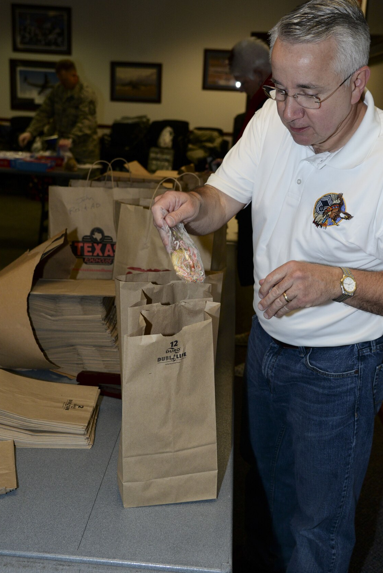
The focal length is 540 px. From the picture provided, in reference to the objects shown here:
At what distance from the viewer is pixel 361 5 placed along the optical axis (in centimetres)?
430

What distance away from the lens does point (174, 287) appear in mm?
1157

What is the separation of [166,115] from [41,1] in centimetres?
275

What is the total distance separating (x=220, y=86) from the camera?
29.9 feet

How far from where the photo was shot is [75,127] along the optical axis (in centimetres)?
527

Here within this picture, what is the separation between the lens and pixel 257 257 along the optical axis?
1294 mm

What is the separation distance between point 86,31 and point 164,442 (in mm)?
9441

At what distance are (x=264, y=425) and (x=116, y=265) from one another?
2.12 feet

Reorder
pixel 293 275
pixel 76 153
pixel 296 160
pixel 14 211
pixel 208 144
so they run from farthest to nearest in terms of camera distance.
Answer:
1. pixel 208 144
2. pixel 14 211
3. pixel 76 153
4. pixel 296 160
5. pixel 293 275

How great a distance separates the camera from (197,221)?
1.31m

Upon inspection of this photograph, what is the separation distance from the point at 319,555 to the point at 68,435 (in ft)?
2.06

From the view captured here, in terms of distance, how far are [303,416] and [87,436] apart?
0.47m

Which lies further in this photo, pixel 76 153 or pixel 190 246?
pixel 76 153

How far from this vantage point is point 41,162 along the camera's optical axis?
14.5 ft

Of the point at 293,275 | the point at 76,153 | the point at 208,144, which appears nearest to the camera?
the point at 293,275

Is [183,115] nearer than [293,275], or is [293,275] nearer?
[293,275]

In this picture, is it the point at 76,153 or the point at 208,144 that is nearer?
the point at 76,153

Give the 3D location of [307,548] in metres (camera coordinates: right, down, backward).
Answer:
(0.26, 0.60, -1.24)

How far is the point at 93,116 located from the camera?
17.7 feet

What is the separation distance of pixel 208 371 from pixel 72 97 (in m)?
4.96

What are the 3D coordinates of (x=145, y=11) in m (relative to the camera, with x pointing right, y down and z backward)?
(-0.76, -4.58, -8.93)

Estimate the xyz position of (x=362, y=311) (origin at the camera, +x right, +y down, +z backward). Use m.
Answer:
(0.36, 0.05, -1.15)

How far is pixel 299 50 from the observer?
0.99m
